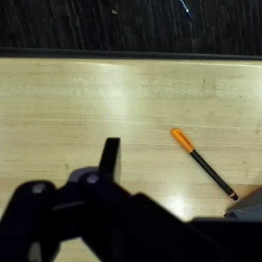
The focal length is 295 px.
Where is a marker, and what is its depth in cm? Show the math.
Position in the image: (205, 166)
Opposite edges: (172, 128), (235, 200)
Apparent size = sqrt((235 - 172)^2 + (200 - 128)^2) = 96 px
Physical size ≈ 14.7 cm
Distance from the camera = focal length * physical size / apparent size = 295 * 14.7 / 96 = 45.2 cm
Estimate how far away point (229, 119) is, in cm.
42.6
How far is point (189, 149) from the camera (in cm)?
42.8
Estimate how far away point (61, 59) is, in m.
0.423
